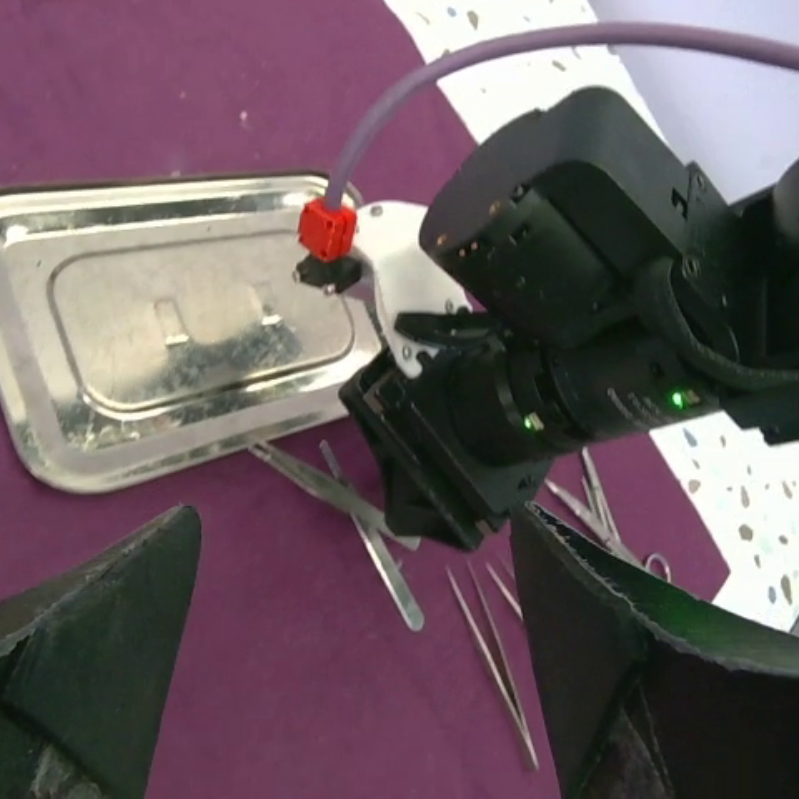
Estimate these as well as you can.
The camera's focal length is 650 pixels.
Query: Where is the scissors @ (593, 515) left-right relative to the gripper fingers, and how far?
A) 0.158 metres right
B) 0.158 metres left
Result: A
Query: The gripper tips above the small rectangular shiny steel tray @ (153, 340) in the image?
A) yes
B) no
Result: B
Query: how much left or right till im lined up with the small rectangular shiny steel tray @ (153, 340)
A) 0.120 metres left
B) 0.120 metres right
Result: A
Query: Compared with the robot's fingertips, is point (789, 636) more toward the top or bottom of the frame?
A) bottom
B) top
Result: A
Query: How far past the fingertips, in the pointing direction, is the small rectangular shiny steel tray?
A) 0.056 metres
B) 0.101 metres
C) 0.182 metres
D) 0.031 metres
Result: C
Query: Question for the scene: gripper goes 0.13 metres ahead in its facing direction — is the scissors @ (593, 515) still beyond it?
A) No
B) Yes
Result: B
